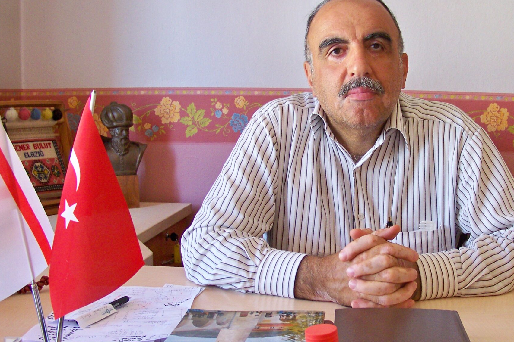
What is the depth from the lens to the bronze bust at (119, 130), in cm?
229.8
